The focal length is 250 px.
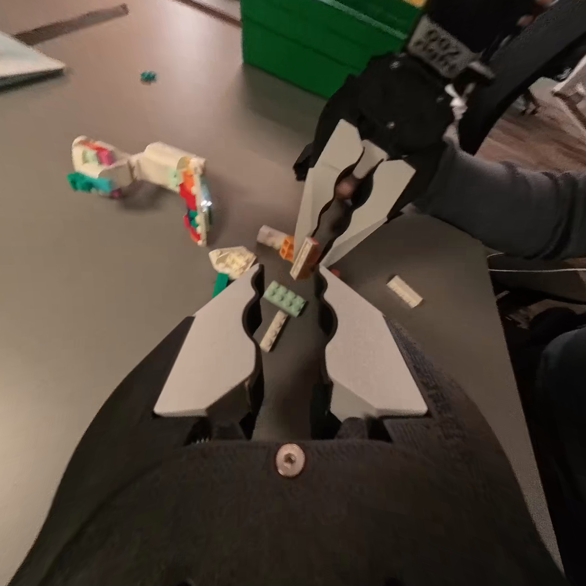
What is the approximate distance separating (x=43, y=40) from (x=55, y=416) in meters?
0.432

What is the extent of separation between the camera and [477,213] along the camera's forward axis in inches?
11.33

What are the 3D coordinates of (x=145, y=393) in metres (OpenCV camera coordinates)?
(-0.040, 0.027, 0.067)

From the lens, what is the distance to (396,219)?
293 mm

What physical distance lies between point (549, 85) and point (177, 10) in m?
7.022

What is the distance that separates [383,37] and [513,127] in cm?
402.3

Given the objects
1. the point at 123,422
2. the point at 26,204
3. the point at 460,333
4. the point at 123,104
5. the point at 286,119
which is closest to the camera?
the point at 123,422

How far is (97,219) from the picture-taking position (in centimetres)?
19.4

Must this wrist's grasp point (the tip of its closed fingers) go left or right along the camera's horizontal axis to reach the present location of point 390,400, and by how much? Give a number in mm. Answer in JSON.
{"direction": "right", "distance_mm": 26}

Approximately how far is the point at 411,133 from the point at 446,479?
0.202 metres

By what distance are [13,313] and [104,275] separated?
0.050m

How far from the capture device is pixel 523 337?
0.382 m

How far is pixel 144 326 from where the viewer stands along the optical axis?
0.539ft

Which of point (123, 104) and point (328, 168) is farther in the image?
point (123, 104)

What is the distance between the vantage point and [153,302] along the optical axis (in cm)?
17.3

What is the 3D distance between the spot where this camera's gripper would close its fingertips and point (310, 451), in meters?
0.112

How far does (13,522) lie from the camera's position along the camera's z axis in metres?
0.109

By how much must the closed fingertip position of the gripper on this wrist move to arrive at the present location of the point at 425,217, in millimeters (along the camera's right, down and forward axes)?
(166, -80, 157)

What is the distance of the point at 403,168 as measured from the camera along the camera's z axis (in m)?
0.177

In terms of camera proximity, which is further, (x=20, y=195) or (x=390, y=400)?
(x=20, y=195)

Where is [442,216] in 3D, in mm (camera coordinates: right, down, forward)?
(185, -95, 304)

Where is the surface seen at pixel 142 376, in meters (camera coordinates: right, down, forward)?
(-0.044, 0.024, 0.071)

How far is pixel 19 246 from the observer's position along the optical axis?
0.169 metres

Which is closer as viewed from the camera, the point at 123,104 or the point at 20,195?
the point at 20,195

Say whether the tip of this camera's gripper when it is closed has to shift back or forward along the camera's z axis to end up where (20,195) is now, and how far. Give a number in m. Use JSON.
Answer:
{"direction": "forward", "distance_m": 0.035}

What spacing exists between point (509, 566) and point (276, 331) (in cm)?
15.2

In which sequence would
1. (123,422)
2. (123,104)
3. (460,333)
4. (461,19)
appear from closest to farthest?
(123,422) → (461,19) → (460,333) → (123,104)
